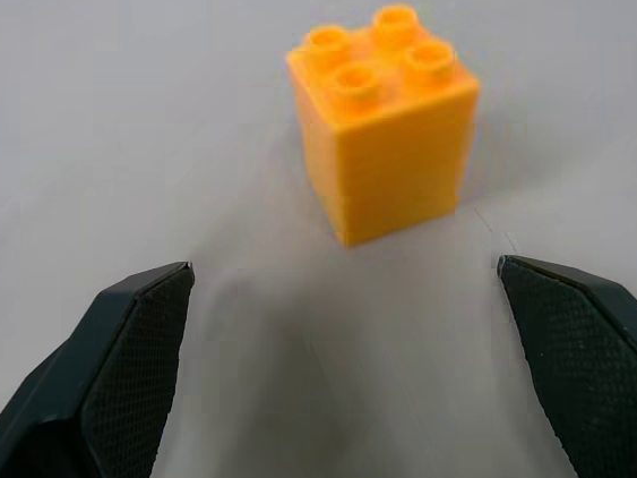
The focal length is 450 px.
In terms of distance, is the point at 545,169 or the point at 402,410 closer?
the point at 402,410

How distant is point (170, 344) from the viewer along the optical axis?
0.271ft

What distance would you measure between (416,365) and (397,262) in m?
0.028

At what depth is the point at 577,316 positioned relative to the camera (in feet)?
0.236

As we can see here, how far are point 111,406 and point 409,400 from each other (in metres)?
0.061

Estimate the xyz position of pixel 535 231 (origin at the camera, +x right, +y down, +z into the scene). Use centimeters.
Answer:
(5.8, -0.2, 12.0)

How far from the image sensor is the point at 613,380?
6.3 centimetres

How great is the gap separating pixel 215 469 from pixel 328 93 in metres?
0.080

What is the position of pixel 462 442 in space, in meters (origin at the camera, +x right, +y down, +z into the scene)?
(0.029, 0.041, 0.090)

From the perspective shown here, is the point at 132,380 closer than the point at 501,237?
Yes

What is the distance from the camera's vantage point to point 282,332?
108 mm

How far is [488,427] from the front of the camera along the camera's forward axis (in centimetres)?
9.1

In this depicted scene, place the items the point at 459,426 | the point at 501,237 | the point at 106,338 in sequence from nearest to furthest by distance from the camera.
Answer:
the point at 106,338 < the point at 459,426 < the point at 501,237

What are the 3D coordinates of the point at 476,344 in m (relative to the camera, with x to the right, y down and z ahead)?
(0.036, 0.024, 0.102)

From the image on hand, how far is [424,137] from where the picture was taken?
0.323ft

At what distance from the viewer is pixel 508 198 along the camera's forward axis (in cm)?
12.8

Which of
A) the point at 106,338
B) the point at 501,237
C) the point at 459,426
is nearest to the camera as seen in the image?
the point at 106,338

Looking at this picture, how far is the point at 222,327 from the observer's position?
0.358ft

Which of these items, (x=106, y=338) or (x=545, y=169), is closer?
(x=106, y=338)

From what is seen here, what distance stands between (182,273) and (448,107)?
65mm

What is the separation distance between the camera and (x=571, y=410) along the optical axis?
0.072 metres

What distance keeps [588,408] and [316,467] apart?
0.051 metres
